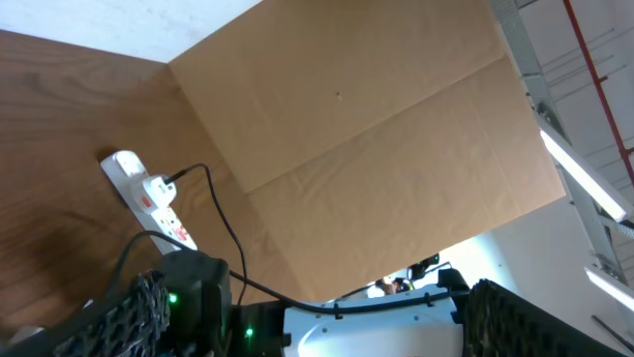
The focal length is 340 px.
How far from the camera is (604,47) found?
2477mm

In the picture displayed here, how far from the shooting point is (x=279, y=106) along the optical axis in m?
0.881

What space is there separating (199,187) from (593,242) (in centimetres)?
374.6

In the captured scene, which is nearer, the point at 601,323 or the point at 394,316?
the point at 394,316

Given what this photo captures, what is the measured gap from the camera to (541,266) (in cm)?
325.8

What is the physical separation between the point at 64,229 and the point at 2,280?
8.9cm

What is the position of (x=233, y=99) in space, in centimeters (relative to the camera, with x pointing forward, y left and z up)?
(88.6, 22.1, 20.7)

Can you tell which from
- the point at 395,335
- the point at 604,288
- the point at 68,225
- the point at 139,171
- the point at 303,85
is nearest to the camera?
the point at 395,335

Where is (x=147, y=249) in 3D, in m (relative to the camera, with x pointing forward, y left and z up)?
(0.508, 0.257, -0.108)

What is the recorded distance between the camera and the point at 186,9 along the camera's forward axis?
662mm

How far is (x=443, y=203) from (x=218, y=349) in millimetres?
738

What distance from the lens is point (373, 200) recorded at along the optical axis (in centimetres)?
92.7

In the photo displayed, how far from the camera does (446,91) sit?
0.837 metres

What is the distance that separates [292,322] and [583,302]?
162.40 inches

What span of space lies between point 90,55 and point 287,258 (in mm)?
686

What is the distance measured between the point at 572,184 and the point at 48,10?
357.5 centimetres

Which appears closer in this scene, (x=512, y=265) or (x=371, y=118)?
(x=371, y=118)

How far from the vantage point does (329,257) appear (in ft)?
3.233

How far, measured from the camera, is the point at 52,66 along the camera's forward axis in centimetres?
50.3

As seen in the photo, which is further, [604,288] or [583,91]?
[604,288]

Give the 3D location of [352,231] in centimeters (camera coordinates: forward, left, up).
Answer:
(95.7, -10.0, -15.0)

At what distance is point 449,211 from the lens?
91.3 cm

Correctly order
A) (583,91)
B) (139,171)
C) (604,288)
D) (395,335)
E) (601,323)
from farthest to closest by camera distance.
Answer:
(601,323) > (604,288) > (583,91) > (139,171) > (395,335)
